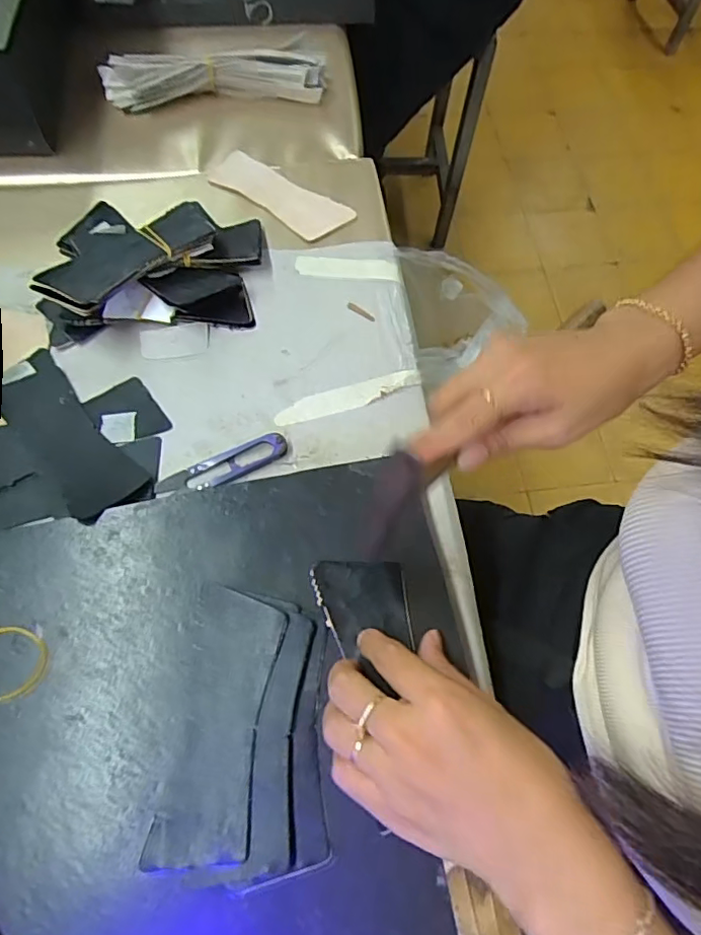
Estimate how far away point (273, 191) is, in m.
0.50
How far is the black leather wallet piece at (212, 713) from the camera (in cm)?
30.9
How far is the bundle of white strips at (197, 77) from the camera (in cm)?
55.2
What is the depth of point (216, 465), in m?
0.39
